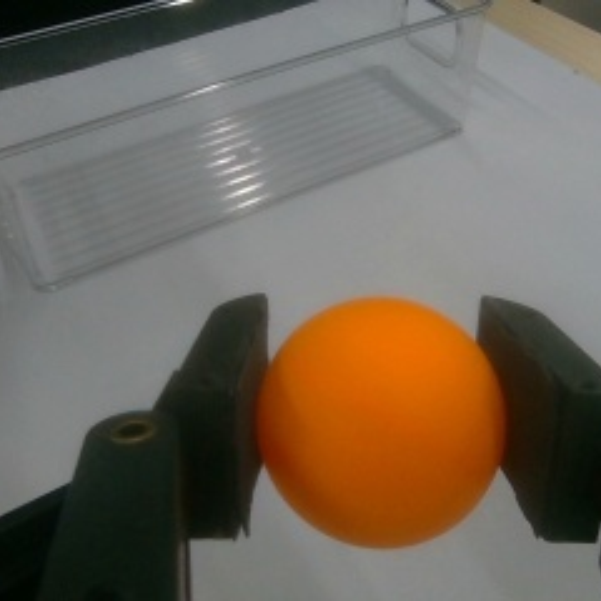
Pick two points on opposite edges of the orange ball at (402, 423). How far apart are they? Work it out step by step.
Real size ≈ 3.5 cm
Edges: (259, 423), (504, 423)
Size in pixels = 504 − 259 = 245 px
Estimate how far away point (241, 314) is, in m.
0.09
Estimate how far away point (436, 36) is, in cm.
26.5
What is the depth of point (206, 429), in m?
0.07
